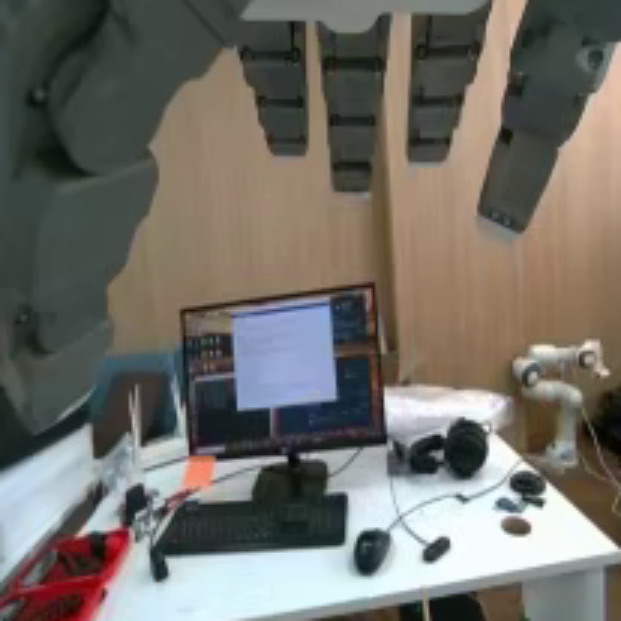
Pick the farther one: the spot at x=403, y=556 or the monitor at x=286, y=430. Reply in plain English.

That's the monitor at x=286, y=430.

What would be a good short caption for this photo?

Robot hand above a computer desk

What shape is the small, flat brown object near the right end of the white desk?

Round, like a disc

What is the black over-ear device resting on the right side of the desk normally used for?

It is normally used for listening to audio privately.

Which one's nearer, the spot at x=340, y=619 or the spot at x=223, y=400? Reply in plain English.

The spot at x=223, y=400, I think.

